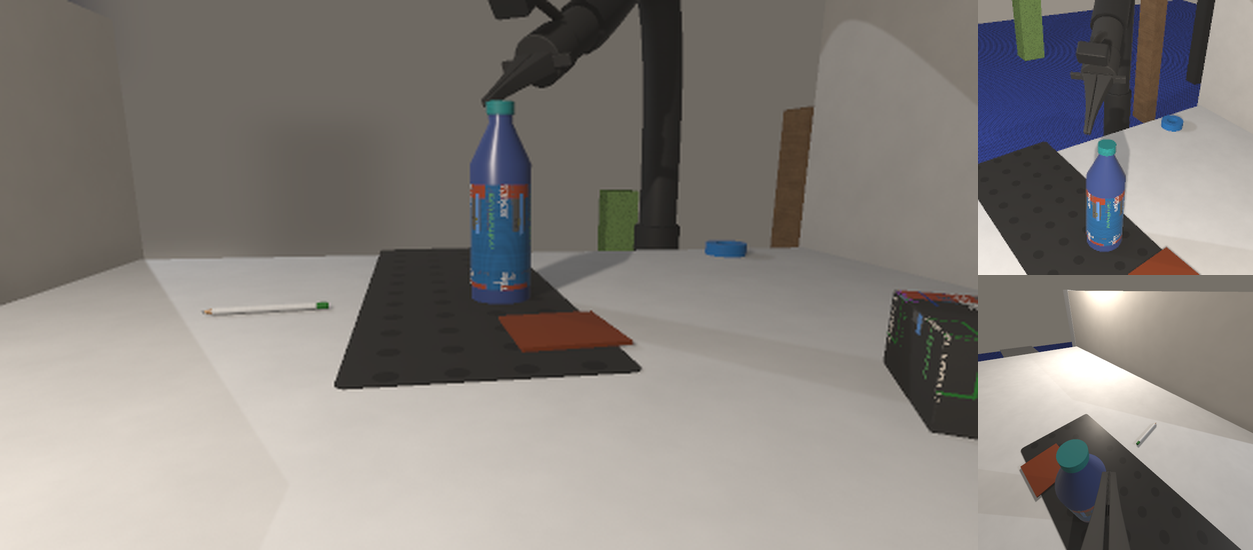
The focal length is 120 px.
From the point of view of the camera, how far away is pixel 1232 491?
0.294 meters

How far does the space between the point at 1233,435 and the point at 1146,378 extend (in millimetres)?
446

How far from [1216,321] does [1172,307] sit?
0.163 meters

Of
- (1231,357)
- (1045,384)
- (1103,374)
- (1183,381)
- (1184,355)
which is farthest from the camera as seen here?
(1103,374)

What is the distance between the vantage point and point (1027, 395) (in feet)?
1.747

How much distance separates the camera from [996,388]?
1.835 ft

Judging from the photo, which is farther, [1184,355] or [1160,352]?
[1160,352]

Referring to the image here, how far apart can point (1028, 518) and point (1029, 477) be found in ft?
0.264

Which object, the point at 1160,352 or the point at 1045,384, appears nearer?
the point at 1160,352

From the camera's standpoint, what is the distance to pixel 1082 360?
33.88 inches

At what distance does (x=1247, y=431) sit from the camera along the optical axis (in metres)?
0.443

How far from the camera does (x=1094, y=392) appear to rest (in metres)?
0.571

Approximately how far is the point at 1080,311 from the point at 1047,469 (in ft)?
3.387

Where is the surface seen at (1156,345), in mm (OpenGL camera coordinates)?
(191, 309, -562)

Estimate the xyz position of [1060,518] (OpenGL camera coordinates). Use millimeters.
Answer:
(-109, -211, -241)

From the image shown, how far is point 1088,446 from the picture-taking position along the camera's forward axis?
36.1 cm

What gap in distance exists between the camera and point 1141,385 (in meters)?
0.648

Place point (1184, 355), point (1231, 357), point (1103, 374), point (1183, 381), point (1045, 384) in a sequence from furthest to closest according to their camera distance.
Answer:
point (1103, 374) > point (1045, 384) > point (1183, 381) > point (1184, 355) > point (1231, 357)

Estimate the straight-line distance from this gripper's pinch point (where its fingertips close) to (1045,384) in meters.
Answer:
0.640

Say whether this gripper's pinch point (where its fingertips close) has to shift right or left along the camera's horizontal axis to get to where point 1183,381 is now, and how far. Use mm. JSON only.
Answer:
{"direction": "right", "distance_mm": 310}

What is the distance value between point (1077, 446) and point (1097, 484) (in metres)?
0.058

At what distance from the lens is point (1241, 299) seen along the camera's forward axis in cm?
33.4

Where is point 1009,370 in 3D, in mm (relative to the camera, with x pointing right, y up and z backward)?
(-610, 241, -693)

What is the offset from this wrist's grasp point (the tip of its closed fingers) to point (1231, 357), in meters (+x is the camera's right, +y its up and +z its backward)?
(0.385, 0.234, -0.292)

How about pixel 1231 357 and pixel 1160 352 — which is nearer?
pixel 1231 357

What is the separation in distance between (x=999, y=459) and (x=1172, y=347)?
706mm
